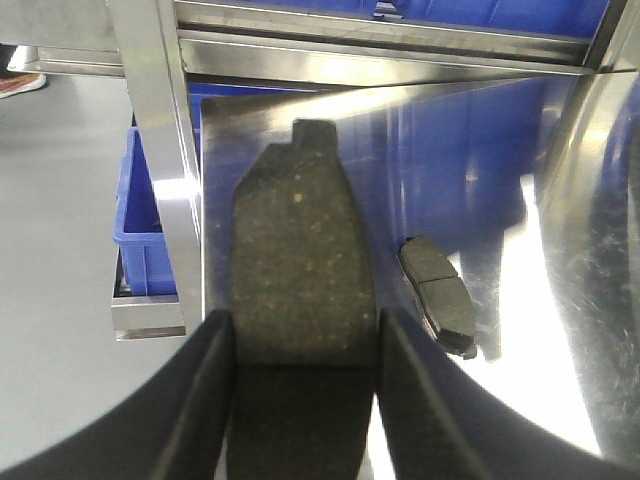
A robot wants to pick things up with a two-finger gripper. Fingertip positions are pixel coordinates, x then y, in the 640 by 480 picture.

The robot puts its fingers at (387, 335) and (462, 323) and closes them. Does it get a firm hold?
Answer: No

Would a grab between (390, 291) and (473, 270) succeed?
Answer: Yes

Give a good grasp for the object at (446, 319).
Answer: [[402, 292], [472, 284]]

